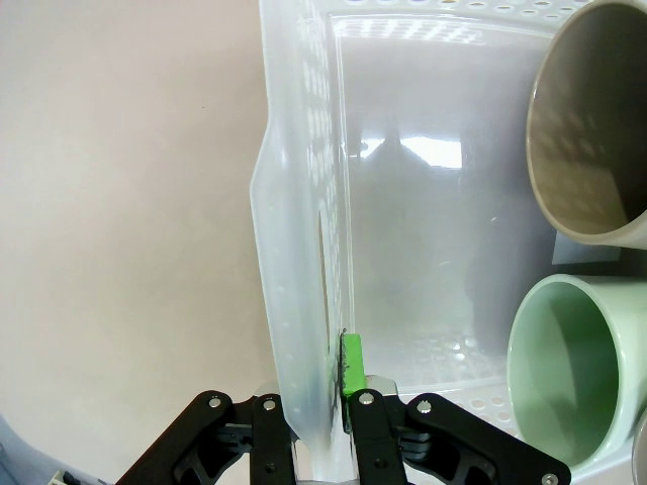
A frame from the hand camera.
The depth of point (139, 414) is 23.9 cm.
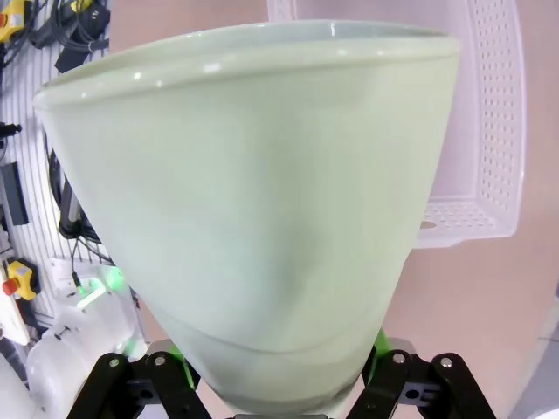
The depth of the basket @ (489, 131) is 26.2 cm.
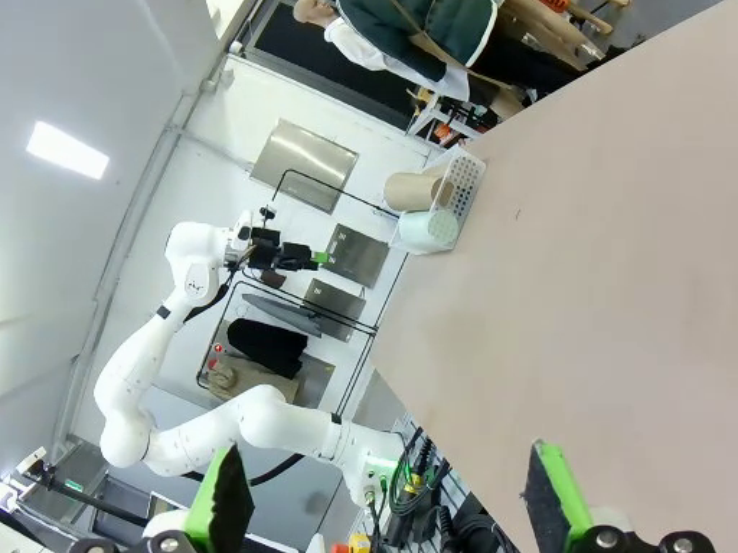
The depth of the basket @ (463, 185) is 100.8 cm.
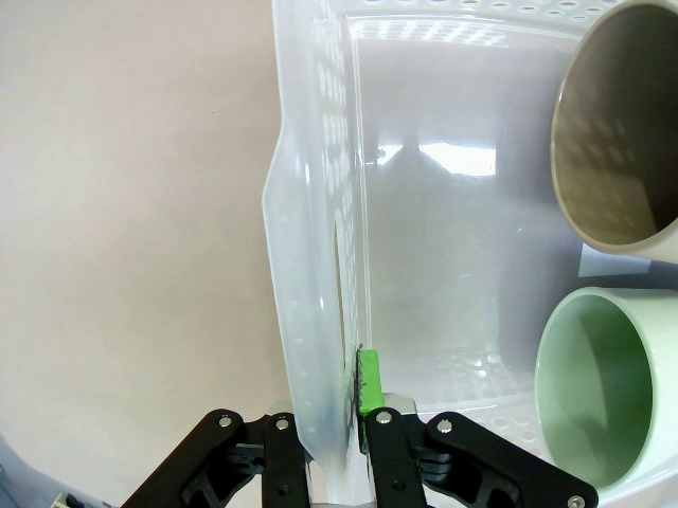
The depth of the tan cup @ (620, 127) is 13.6 cm.
